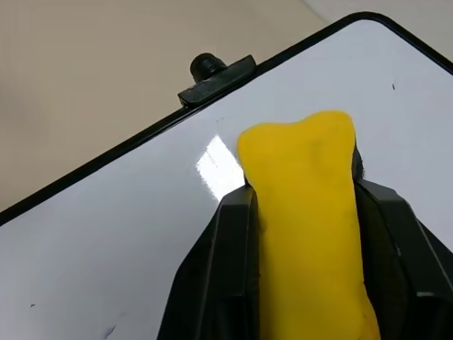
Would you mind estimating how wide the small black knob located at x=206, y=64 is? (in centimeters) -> 1.2cm.
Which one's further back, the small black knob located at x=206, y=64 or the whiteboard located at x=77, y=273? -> The small black knob.
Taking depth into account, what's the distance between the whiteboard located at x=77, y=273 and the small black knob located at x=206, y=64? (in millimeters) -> 87mm.
